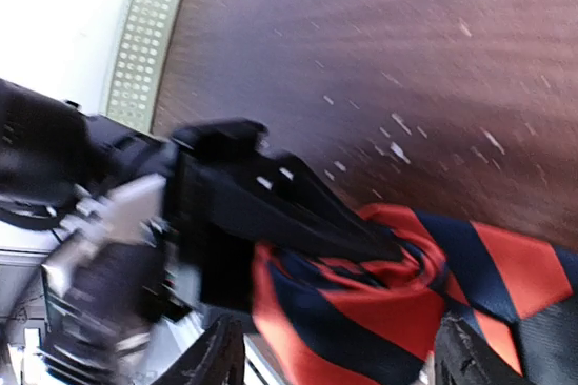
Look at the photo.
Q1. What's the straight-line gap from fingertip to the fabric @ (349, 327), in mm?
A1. About 17 millimeters.

